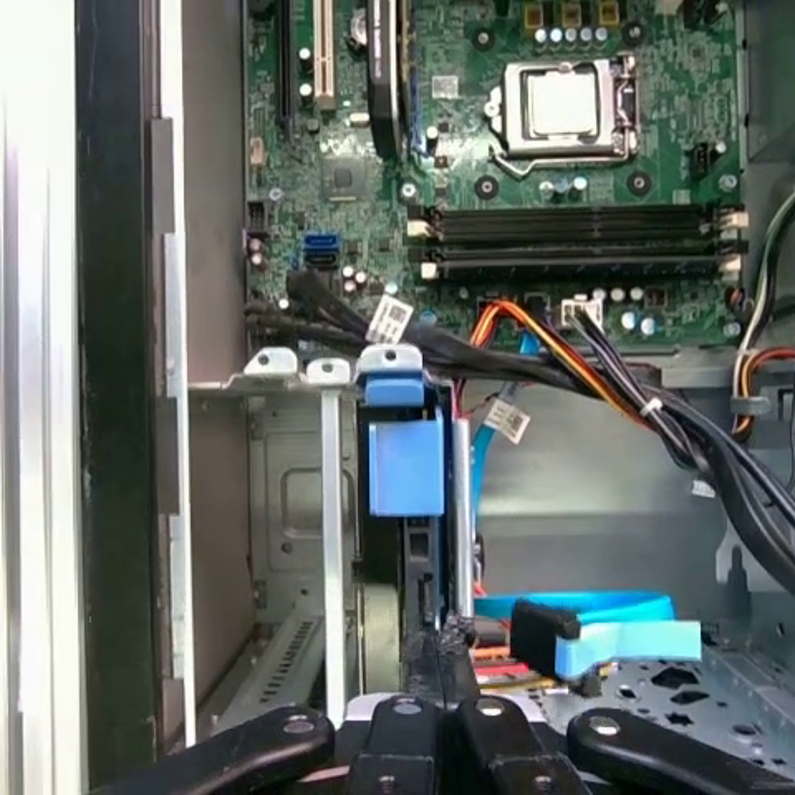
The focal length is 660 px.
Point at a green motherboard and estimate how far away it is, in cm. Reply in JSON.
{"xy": [320, 178], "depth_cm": 32.6}
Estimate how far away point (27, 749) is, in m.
0.351
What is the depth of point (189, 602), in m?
0.178
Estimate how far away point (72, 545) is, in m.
0.351
